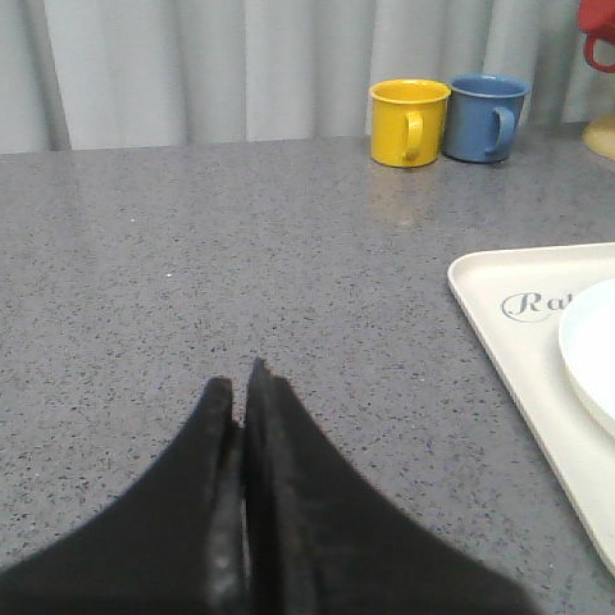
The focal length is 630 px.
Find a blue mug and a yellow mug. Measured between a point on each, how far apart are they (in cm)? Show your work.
Blue mug: pixel (487, 101), depth ≈ 58.5 cm
Yellow mug: pixel (408, 105), depth ≈ 58.5 cm
Gap in the image plane ≈ 7.3 cm
Depth gap = 58.5 − 58.5 = 0.0 cm
Distance = √(gap in the image plane² + depth gap²) = √(7.3² + 0.0²) = 7.3 cm
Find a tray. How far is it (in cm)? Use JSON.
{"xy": [513, 294], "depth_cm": 42.5}
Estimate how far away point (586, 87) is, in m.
0.695
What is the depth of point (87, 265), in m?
0.488
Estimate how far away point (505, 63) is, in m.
0.683
